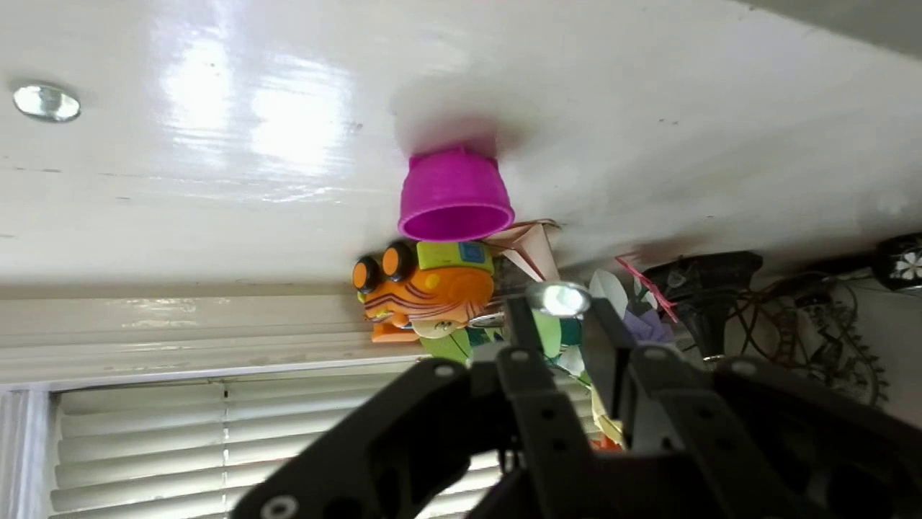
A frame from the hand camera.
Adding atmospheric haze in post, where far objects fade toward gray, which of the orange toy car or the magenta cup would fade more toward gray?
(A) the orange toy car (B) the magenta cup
A
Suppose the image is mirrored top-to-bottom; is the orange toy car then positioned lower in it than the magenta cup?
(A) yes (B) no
B
